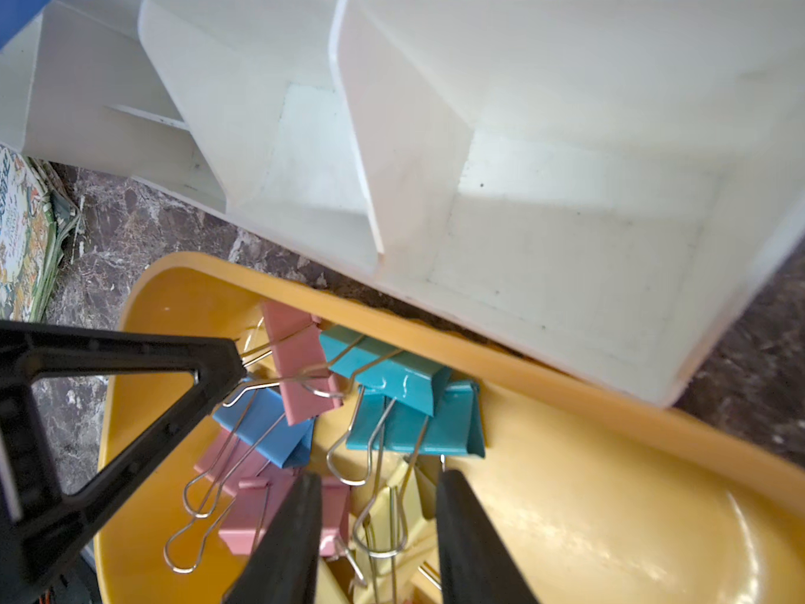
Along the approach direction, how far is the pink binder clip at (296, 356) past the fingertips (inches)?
I'd say 3 in.
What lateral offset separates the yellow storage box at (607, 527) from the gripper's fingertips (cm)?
That's 8 cm to the right.
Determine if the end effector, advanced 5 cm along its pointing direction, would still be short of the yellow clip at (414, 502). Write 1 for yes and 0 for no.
0
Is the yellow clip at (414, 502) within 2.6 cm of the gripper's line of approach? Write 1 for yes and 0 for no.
0
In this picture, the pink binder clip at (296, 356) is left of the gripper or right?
Going by the photo, left.
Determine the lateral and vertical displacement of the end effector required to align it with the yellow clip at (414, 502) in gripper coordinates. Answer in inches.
Shift 1 in to the right and 2 in down.
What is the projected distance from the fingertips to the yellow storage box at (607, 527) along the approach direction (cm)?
2 cm forward.
